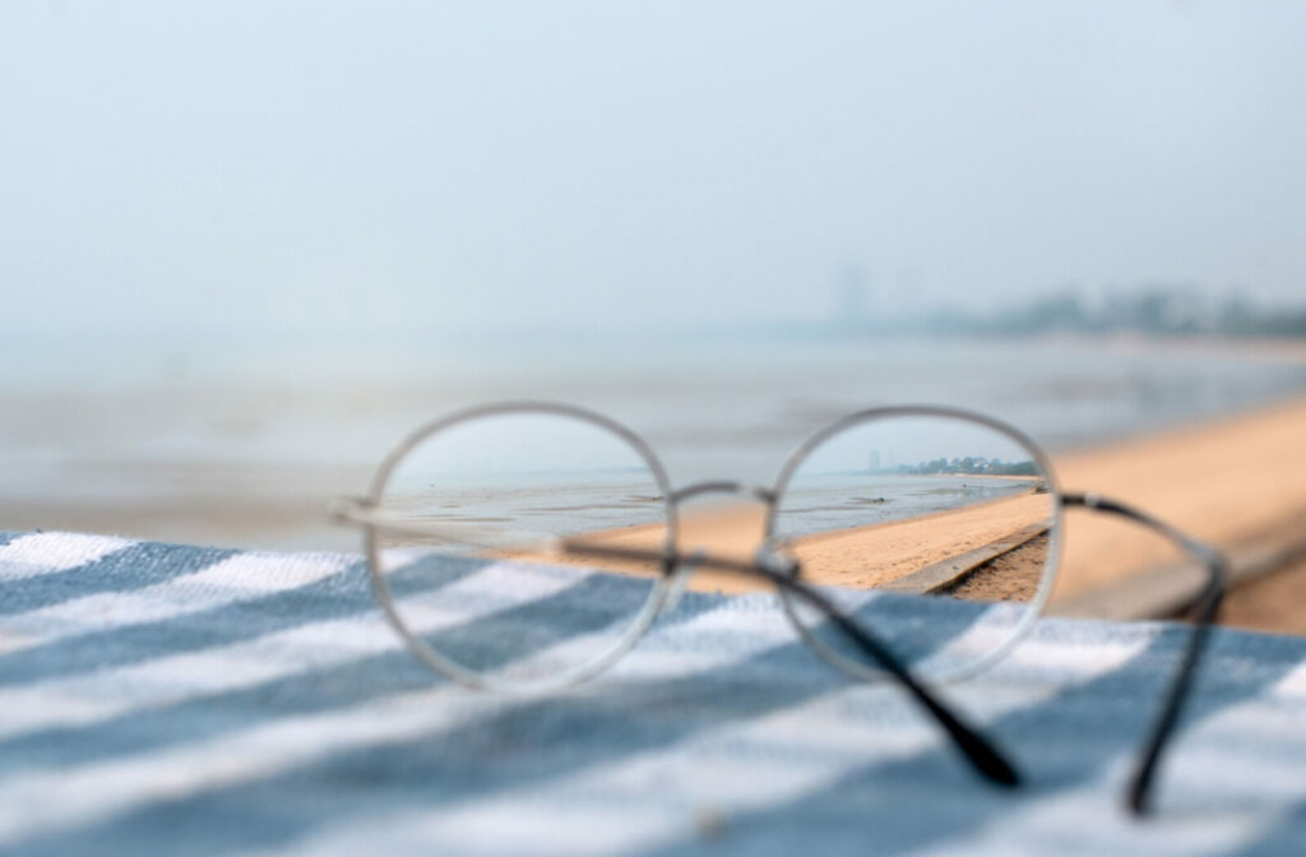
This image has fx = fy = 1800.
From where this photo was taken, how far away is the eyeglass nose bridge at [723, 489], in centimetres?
32.2 centimetres
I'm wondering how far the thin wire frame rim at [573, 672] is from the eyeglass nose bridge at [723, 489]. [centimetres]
4.6 centimetres
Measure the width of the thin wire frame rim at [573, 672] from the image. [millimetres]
53 millimetres
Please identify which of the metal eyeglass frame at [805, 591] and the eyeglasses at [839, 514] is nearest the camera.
The metal eyeglass frame
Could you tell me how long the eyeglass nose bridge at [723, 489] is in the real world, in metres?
0.018 metres
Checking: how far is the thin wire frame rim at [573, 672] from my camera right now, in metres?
0.298 metres
